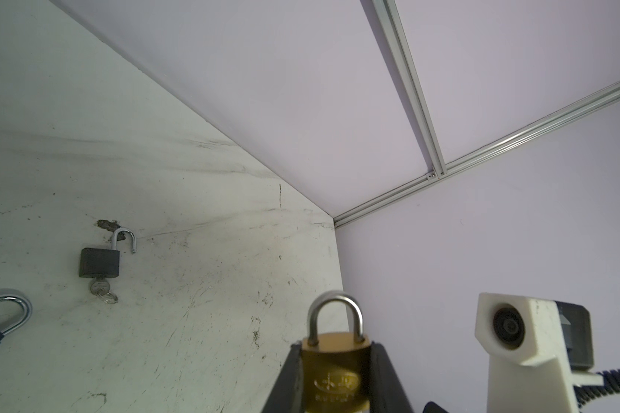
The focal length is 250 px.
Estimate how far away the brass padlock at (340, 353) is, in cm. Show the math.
Actual size ≈ 2.4 cm
Opposite edges: (301, 353), (369, 353)
Size in pixels = 369 - 301 = 68 px
Distance from the camera = focal length * actual size / size in pixels = 250 * 2.4 / 68 = 8.8 cm
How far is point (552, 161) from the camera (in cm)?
65.9
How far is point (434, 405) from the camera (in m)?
0.161
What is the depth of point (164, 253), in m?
0.345
